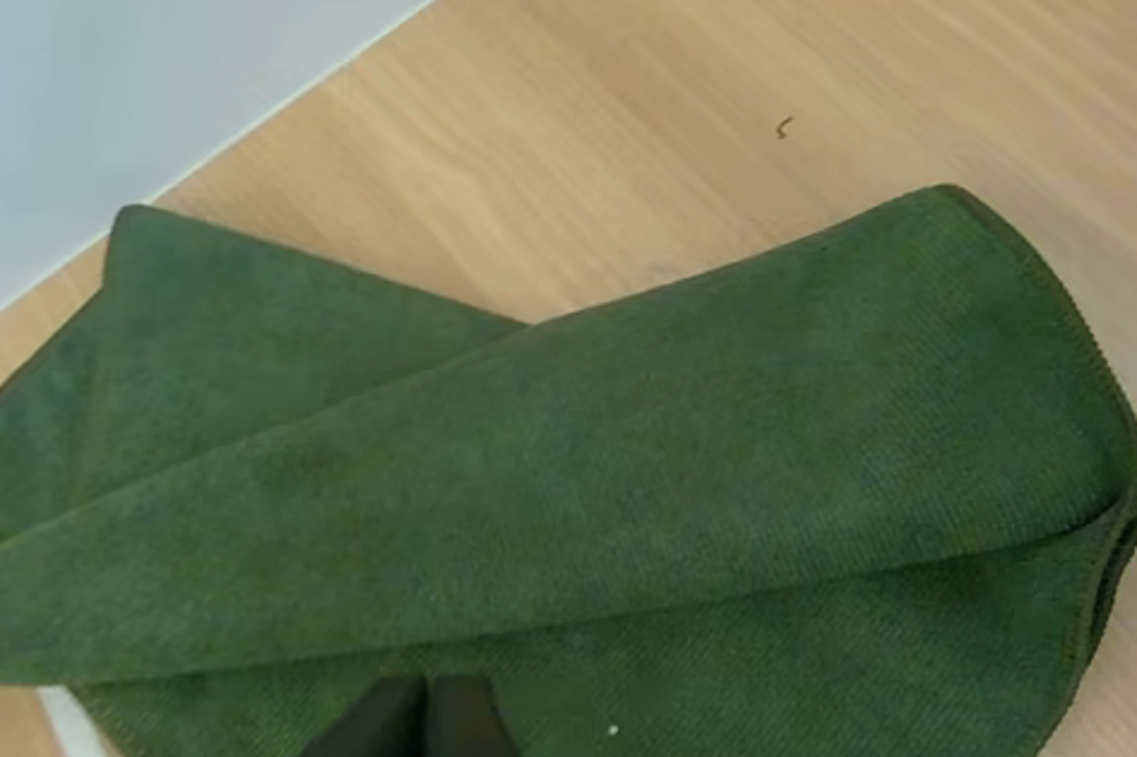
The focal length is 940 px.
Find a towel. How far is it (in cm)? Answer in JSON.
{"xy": [659, 465], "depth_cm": 27.0}
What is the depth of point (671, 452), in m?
0.270
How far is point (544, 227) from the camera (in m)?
0.321
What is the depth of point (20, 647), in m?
0.277
